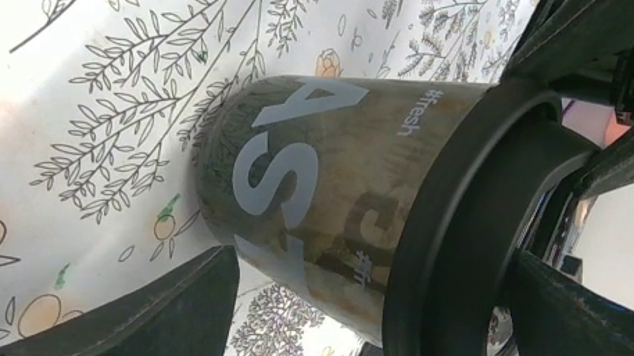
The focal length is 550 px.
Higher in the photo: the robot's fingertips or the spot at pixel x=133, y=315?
the robot's fingertips
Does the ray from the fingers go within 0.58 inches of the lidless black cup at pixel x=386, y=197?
no
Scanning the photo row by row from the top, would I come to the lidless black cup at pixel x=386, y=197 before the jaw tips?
yes
